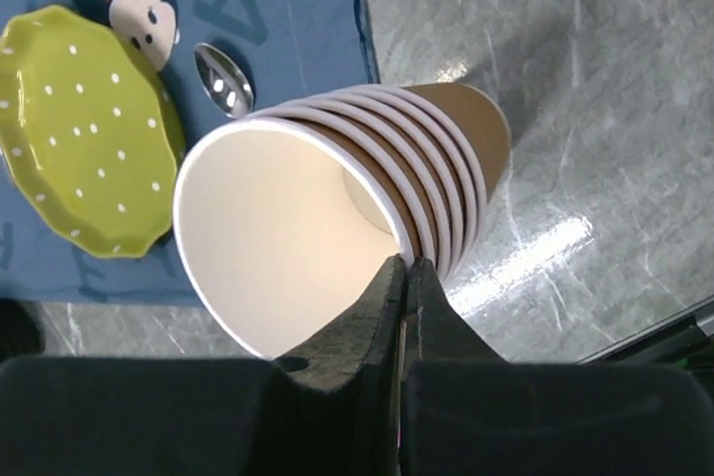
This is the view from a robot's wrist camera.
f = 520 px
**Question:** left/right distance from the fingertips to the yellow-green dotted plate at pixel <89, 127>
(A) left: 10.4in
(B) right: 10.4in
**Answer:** (A) left: 10.4in

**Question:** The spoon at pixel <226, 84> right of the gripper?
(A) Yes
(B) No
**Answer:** (B) No

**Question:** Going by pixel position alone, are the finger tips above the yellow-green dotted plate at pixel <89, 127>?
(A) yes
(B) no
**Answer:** (B) no

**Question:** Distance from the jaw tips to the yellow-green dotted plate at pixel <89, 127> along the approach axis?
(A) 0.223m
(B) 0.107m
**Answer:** (A) 0.223m

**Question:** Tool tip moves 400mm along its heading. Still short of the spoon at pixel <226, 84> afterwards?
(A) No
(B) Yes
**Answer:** (A) No

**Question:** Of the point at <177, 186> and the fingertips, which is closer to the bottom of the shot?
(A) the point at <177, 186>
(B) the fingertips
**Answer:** (B) the fingertips

